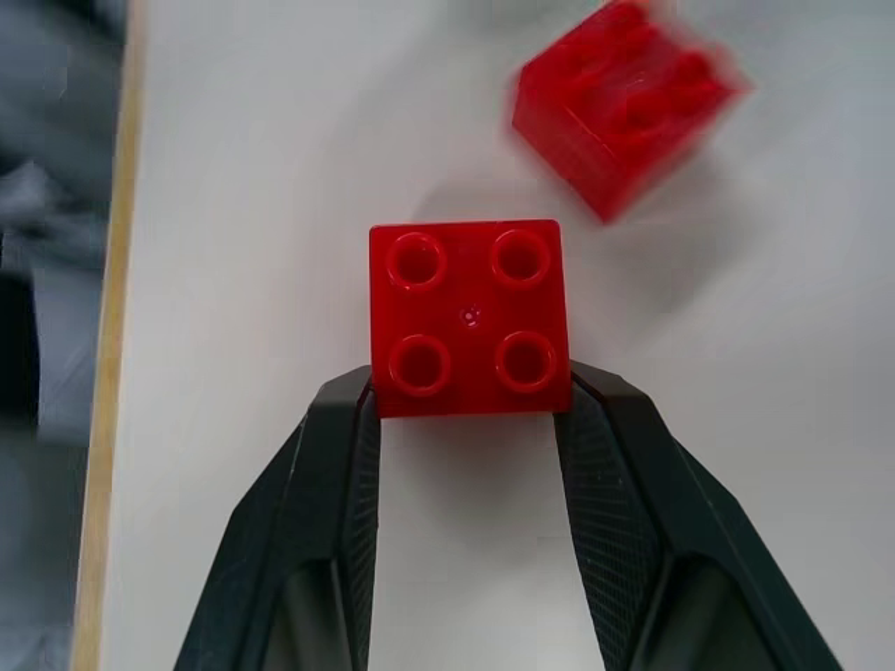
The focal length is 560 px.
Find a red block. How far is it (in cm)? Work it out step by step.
Position in the image: (467, 297)
Edge pixels: (371, 322), (566, 314)
Apparent size = sqrt((566 - 371)^2 + (322 - 314)^2) = 195 px
Real size: about 3.0 cm
Distance = focal length * real size / apparent size = 560 * 3.0 / 195 = 8.6 cm
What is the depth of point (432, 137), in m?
0.123
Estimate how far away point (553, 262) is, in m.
0.088
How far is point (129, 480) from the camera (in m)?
0.110
